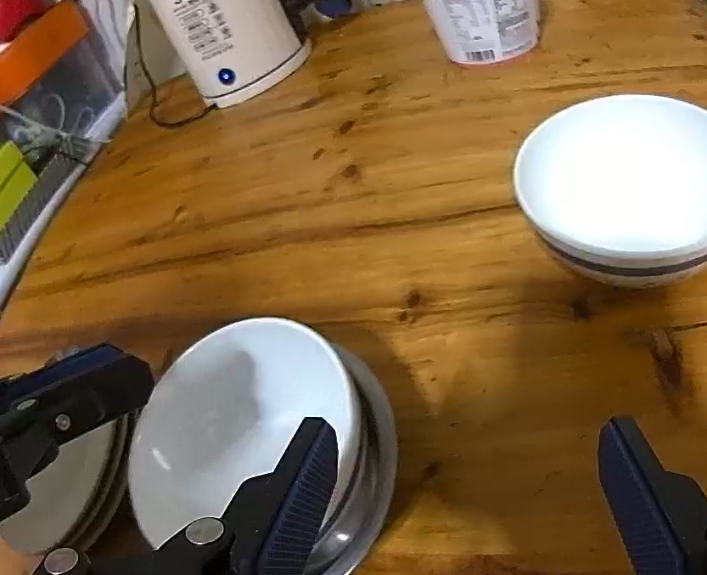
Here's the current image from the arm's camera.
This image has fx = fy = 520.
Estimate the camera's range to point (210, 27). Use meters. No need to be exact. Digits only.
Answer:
0.49
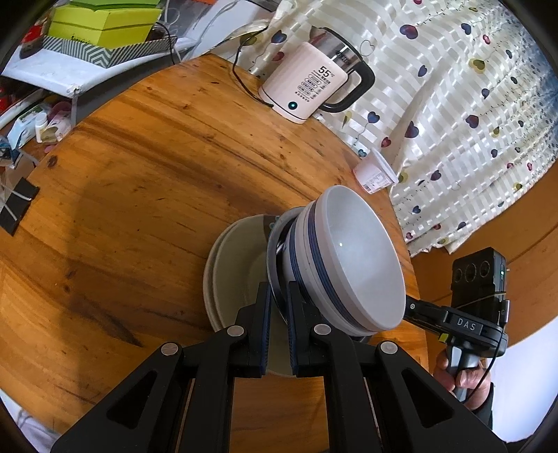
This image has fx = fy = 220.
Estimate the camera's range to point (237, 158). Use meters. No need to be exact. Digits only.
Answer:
0.27
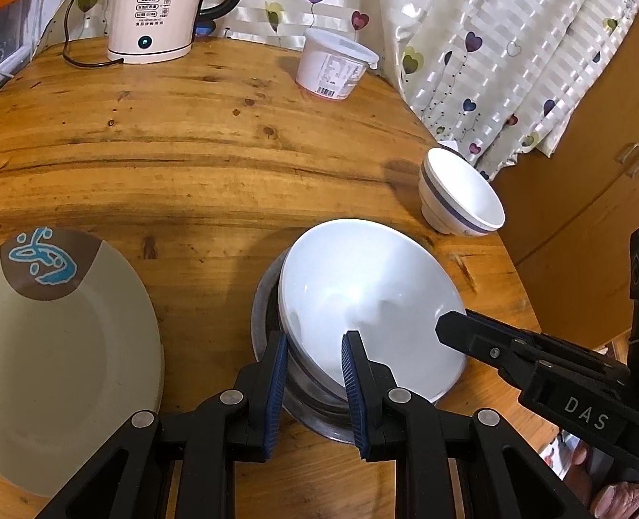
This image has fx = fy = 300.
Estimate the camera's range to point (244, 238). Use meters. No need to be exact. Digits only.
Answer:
0.21
